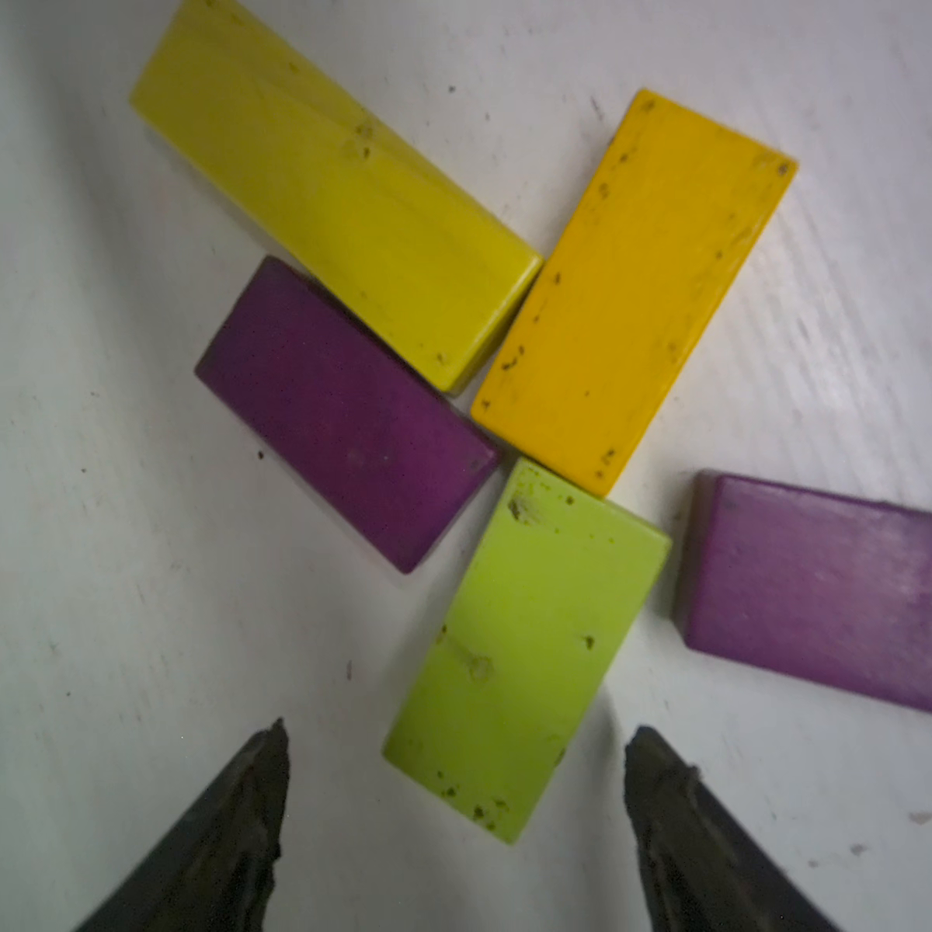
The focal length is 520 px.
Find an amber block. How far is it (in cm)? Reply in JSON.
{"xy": [631, 289], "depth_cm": 8.9}
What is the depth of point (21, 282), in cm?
13.3
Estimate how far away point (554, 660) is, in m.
0.10
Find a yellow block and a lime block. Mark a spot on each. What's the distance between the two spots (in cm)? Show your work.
Yellow block: pixel (335, 192), depth ≈ 9.9 cm
Lime block: pixel (526, 646), depth ≈ 9.7 cm
Difference in the image plane ≈ 8.7 cm
Depth difference = 9.9 − 9.7 = 0.2 cm
Straight-line distance = √(difference in the image plane² + depth difference²) = √(8.7² + 0.2²) = 8.7 cm
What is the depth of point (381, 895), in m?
0.12
